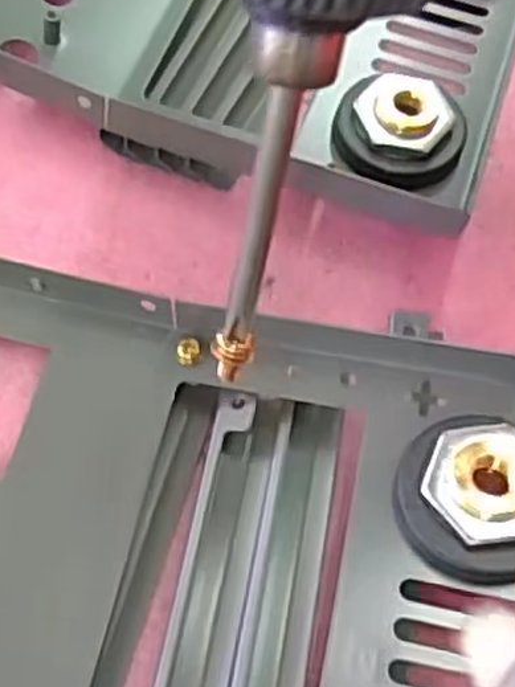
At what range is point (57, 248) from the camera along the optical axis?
0.265 meters

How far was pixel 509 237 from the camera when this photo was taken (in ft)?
0.926

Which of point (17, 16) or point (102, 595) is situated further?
point (17, 16)

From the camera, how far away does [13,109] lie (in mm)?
282

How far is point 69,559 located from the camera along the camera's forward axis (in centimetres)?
22.0

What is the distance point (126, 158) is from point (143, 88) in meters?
0.022

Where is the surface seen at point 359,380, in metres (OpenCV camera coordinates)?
(0.026, 0.009, 0.236)

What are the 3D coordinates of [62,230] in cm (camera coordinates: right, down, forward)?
(-5.9, -3.4, 26.9)

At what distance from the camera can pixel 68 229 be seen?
0.270m

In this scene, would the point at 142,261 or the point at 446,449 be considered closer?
the point at 446,449

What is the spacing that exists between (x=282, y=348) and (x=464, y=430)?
0.052m

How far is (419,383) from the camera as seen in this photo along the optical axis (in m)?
0.234

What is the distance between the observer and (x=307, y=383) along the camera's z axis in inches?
9.31

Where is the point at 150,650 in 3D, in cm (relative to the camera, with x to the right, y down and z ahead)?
(-2.6, 7.4, 21.9)

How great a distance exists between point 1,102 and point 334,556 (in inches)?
6.77

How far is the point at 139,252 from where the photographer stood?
0.880 ft

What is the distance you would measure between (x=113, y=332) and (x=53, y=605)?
0.240 ft

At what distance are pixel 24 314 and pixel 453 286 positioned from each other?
12.6cm

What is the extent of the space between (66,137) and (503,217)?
13.8cm

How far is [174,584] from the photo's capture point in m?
0.226

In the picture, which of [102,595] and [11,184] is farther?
[11,184]
